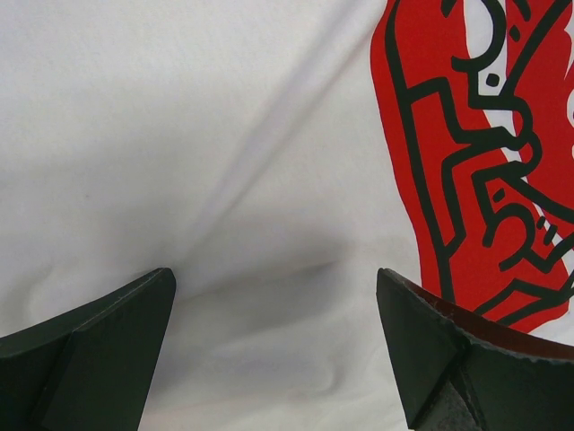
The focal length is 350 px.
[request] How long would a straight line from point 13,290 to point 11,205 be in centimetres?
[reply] approx. 3 cm
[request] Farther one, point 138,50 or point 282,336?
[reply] point 282,336
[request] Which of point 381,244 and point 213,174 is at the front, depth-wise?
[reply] point 213,174
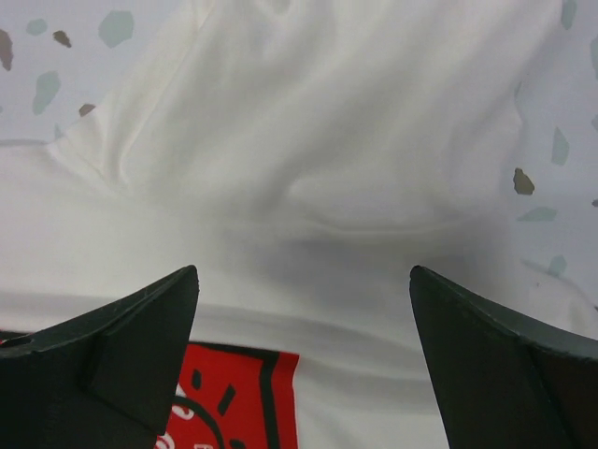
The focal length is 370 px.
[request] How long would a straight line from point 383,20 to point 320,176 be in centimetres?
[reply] approx. 7 cm
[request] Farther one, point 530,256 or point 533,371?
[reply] point 530,256
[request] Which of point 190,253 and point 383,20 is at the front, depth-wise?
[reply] point 383,20
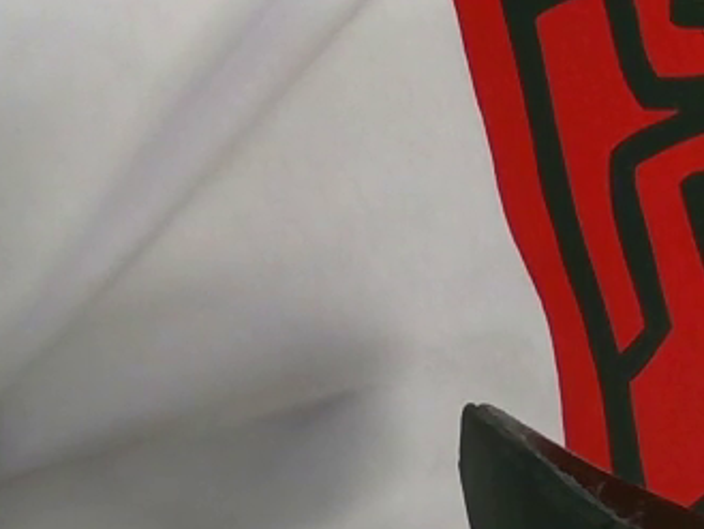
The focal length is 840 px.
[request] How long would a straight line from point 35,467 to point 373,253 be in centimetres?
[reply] approx. 8 cm
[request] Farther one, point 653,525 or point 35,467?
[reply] point 35,467
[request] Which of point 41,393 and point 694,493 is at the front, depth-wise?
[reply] point 41,393
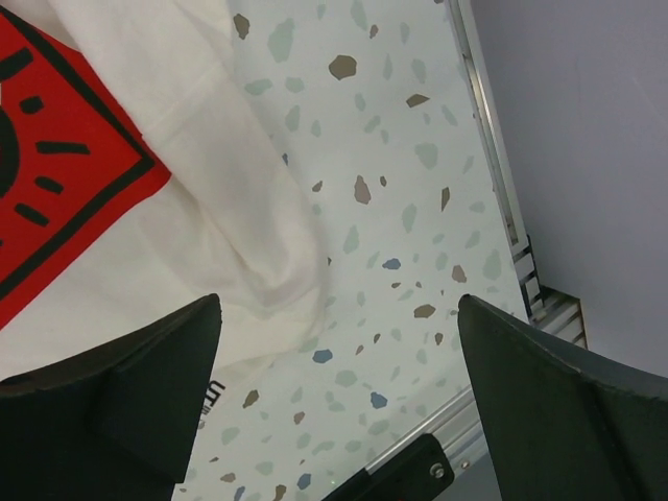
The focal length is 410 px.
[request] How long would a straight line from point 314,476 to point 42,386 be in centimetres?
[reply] approx. 32 cm
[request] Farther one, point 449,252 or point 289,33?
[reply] point 449,252
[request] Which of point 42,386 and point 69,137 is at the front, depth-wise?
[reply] point 42,386
